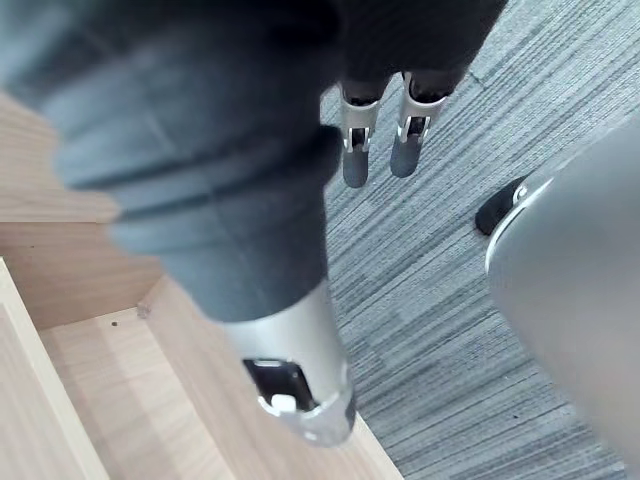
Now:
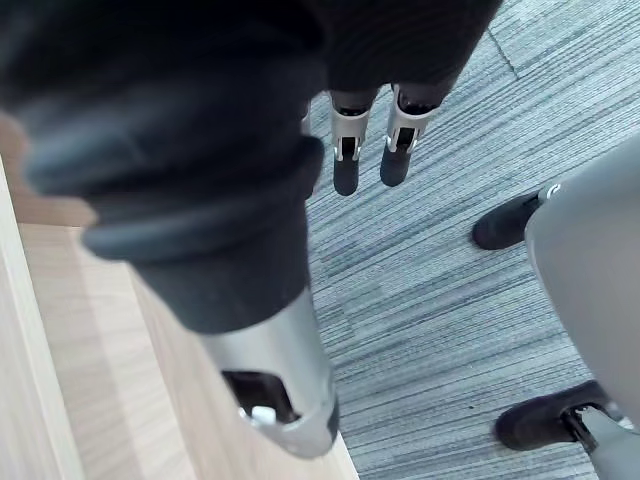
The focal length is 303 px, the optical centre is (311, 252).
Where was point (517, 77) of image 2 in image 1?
[484, 87]
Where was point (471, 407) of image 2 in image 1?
[515, 417]
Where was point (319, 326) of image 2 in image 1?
[348, 362]
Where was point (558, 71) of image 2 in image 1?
[523, 73]
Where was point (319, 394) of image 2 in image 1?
on the gripper
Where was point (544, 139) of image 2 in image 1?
[526, 142]
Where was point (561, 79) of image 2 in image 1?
[528, 80]
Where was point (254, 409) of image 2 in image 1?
on the gripper
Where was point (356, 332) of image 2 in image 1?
[386, 362]
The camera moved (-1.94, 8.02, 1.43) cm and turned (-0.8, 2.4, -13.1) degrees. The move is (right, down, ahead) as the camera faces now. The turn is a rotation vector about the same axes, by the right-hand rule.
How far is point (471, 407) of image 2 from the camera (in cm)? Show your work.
In image 1: (515, 417)
Lens distortion: small
Without the rotation = (515, 417) rotated by (0.8, -2.4, 13.1) degrees = (455, 447)
Parallax in y = 447 − 407 = 40 px
Pixels from centre = 447 − 252 = 195 px
Depth = (focal length × move down − pixels from centre × move ahead) ÷ parallax = (303 × 8.02 − 195 × 1.43) ÷ 40 = (2430.06 − 278.85) ÷ 40 = 2151.21 ÷ 40 = 53.8 cm
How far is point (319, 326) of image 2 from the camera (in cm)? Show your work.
In image 1: (348, 362)
Lens distortion: small
Without the rotation = (348, 362) rotated by (0.8, -2.4, 13.1) degrees = (310, 361)
Parallax in y = 361 − 326 = 35 px
Pixels from centre = 361 − 252 = 109 px
Depth = (focal length × move down − pixels from centre × move ahead) ÷ parallax = (303 × 8.02 − 109 × 1.43) ÷ 35 = (2430.06 − 155.87) ÷ 35 = 2274.19 ÷ 35 = 65.0 cm
